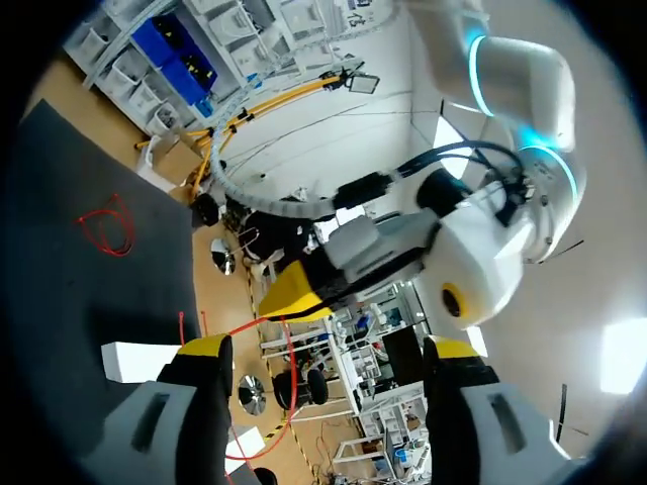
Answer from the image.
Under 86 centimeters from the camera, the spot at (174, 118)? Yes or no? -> no
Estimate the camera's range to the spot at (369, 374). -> It's about 183 centimeters away.
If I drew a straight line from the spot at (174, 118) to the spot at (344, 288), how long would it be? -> Around 199 centimeters, point to point.
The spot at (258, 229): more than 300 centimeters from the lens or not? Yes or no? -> no
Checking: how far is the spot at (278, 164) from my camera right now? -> It's roughly 260 centimeters from the lens.
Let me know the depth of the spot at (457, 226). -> I'd estimate 10 centimeters.
